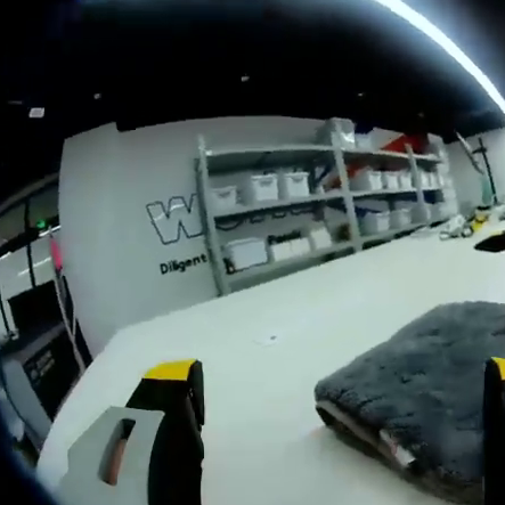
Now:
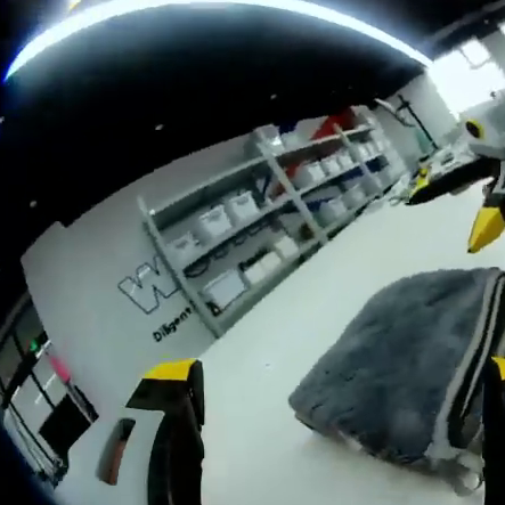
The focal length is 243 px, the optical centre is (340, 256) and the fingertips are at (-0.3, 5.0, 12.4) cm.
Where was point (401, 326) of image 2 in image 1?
[464, 346]
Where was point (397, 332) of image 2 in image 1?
[459, 350]
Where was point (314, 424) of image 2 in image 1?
[345, 419]
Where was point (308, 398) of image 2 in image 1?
[355, 389]
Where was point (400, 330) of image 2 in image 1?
[463, 349]
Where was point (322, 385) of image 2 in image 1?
[374, 380]
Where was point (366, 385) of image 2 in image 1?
[425, 394]
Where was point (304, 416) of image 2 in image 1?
[337, 408]
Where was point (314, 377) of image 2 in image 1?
[362, 369]
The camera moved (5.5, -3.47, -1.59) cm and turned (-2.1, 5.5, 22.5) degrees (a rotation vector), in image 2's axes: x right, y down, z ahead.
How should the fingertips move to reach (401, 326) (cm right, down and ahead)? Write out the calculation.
In image 1: (464, 346)
Lens distortion: too large to triangulate
Estimated depth ≈ 19.7 cm
Right of the camera ≈ 5.3 cm
Down from the camera ≈ 6.0 cm
From the fingertips = (right, down, depth) - fingertips = (5.3, 6.0, 19.7) - (-0.3, 5.0, 12.4) = (5.6, 1.0, 7.3) cm
Is that point where the fingertips would close? no
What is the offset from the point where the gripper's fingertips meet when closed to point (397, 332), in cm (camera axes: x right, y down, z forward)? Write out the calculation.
In image 1: (459, 350)
Lens distortion: too large to triangulate
Estimated depth ≈ 19.5 cm
Right of the camera ≈ 4.8 cm
Down from the camera ≈ 6.4 cm
From the fingertips = (right, down, depth) - fingertips = (4.8, 6.4, 19.5) - (-0.3, 5.0, 12.4) = (5.1, 1.4, 7.1) cm
Is that point where the fingertips would close? no
